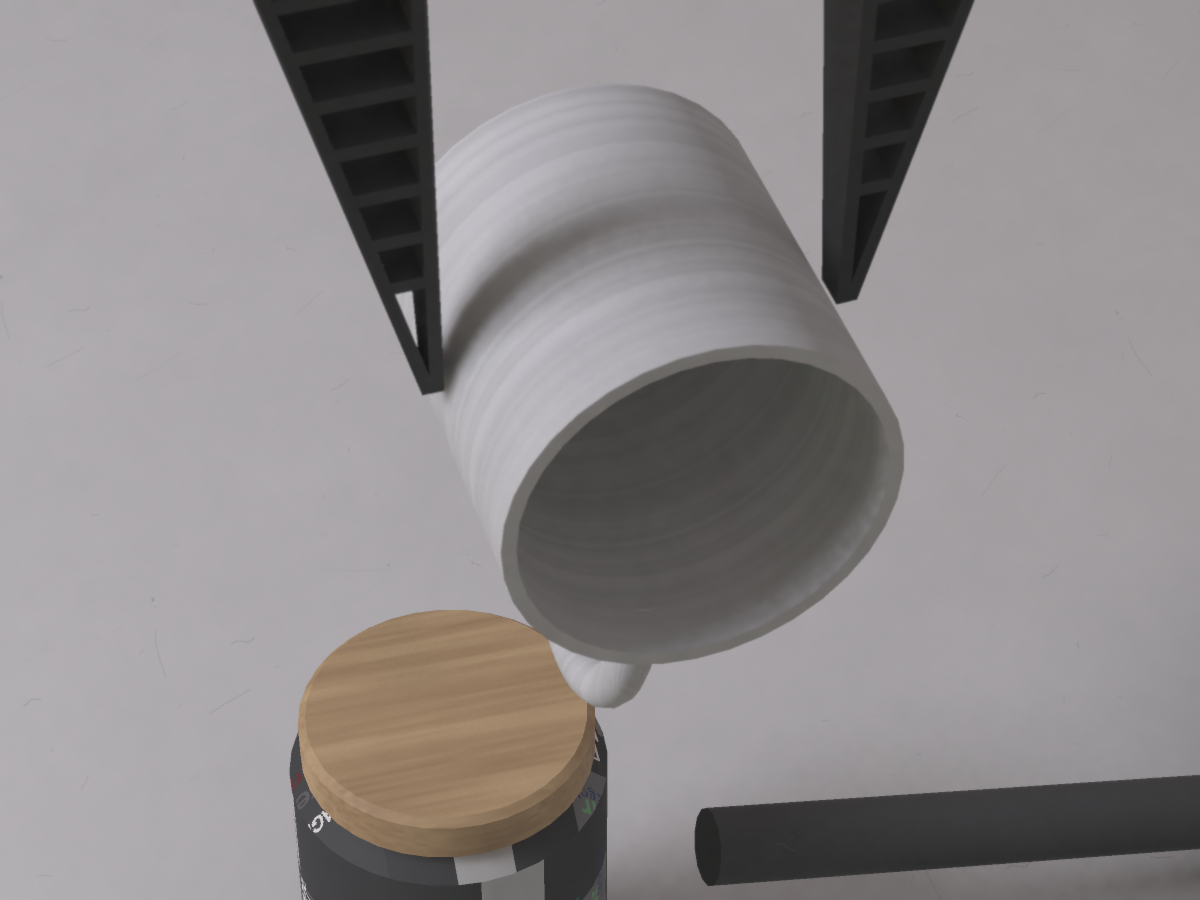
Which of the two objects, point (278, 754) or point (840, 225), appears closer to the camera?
point (840, 225)

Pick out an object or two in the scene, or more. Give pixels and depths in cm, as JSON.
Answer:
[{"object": "mug", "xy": [610, 303], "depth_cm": 55.6}]

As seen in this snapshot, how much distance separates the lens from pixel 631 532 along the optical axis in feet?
2.031

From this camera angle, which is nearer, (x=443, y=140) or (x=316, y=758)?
(x=316, y=758)

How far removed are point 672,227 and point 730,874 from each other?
31.6cm

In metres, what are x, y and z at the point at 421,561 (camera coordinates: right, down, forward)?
(-0.060, 0.037, 1.027)

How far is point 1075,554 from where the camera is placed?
3.378ft

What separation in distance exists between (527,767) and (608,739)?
19.2 centimetres

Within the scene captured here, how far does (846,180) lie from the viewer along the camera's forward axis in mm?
575

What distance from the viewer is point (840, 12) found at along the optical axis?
1.827 feet

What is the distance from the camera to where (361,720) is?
2.587ft

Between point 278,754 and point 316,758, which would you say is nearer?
point 316,758

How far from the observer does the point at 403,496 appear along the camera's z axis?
105.0cm

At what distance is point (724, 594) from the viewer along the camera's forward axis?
605mm

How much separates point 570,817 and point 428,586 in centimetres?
24.1

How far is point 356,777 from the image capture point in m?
0.774

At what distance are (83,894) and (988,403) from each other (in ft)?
1.211

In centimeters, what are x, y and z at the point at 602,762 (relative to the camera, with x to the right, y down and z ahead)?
(0.1, 8.2, 80.3)
